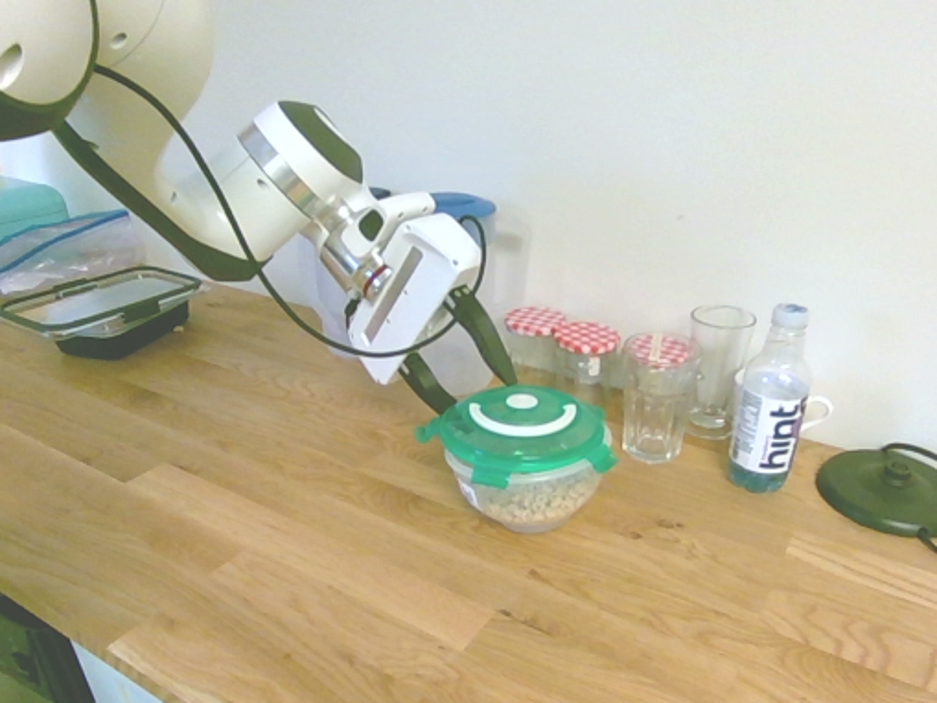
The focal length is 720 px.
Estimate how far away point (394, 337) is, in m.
0.73
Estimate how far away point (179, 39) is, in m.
0.41
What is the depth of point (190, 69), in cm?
43.3
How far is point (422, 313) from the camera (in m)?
0.69
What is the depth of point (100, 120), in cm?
43.8
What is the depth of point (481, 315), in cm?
67.9
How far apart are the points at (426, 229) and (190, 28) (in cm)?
25.9
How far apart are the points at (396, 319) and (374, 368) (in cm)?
7.6
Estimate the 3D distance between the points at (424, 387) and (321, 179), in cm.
22.4
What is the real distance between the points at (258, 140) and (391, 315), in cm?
19.7
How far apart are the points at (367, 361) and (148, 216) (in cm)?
27.5
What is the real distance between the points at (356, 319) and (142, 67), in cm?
36.6
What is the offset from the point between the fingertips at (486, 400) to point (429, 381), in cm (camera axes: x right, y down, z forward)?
-5.9, -2.0, 3.0
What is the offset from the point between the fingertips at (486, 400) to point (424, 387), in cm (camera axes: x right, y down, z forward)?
-6.5, -1.4, 3.3
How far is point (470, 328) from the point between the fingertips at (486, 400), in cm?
7.8
